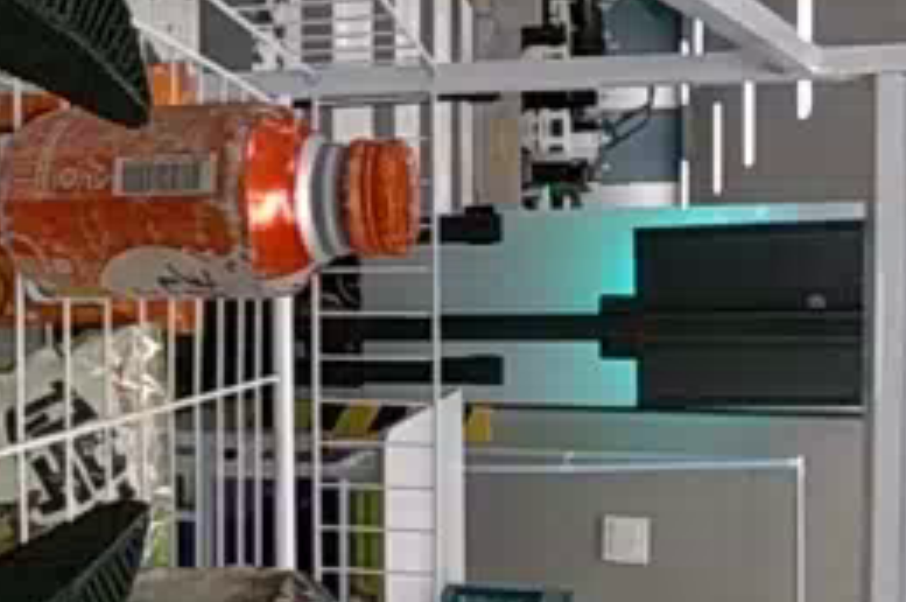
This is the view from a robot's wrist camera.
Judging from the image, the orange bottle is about 131 millimeters long.
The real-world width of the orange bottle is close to 59 millimeters.
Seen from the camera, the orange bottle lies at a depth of 224 millimeters.
